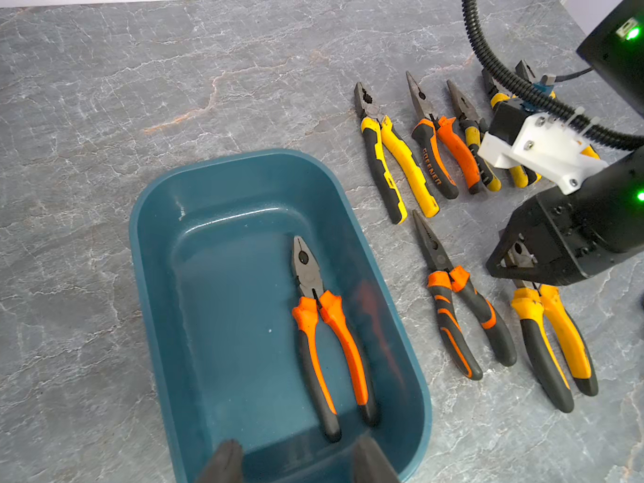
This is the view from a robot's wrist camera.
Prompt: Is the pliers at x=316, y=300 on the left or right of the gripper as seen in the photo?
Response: right

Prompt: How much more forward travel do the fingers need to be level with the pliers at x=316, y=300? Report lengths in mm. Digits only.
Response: 179

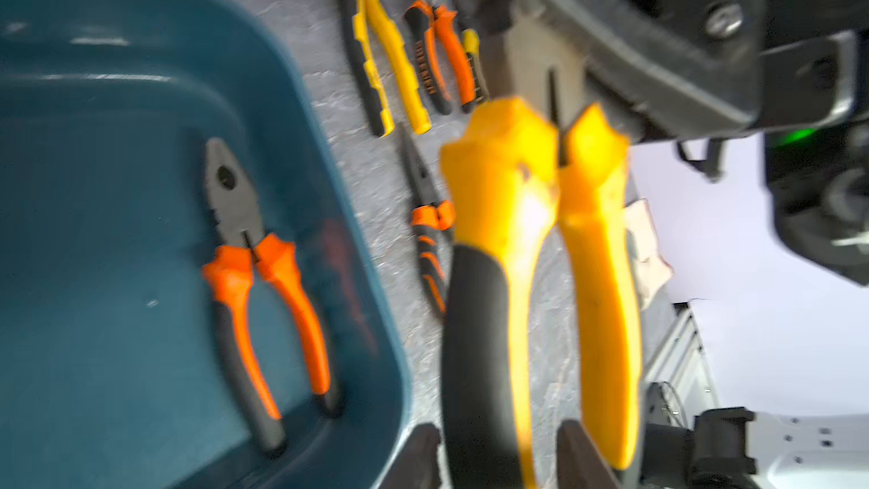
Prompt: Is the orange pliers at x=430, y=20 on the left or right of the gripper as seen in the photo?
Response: left

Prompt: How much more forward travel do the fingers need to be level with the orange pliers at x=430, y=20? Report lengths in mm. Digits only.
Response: 327

